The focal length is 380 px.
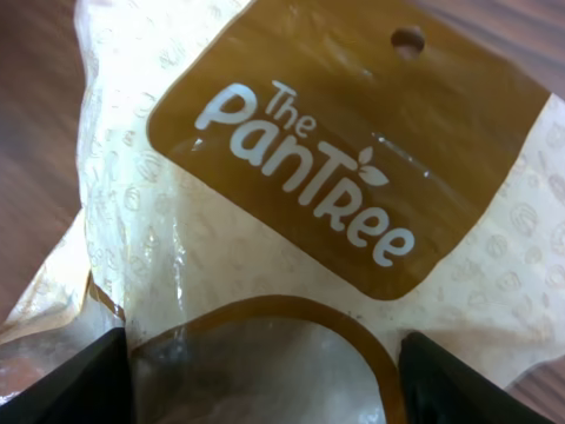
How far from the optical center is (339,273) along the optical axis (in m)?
0.097

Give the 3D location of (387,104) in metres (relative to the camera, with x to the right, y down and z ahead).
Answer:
(0.027, -0.027, 0.097)

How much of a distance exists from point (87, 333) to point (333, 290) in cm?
7.0

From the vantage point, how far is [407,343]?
9.1 cm

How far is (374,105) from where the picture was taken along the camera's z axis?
0.318 feet

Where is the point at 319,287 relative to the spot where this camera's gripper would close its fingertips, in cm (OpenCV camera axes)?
(1.1, -1.6, 0.0)

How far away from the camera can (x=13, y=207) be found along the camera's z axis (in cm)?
13.4

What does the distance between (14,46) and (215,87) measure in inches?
3.46

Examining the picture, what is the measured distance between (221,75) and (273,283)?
5.4cm

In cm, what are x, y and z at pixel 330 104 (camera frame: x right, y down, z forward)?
(1.2, -2.7, 9.7)

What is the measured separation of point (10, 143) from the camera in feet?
0.436

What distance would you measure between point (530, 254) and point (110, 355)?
10.1 centimetres

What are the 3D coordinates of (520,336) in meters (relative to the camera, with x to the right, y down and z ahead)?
(0.061, 0.032, 0.098)

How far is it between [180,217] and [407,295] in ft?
0.197

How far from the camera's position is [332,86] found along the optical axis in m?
0.097

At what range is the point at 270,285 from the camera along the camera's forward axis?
0.304 ft

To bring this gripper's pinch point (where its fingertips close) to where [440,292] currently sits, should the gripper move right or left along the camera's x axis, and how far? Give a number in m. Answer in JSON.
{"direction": "right", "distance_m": 0.041}

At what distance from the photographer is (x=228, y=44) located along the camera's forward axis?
98mm

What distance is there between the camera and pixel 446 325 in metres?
0.096

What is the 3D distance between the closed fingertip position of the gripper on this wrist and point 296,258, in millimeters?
23
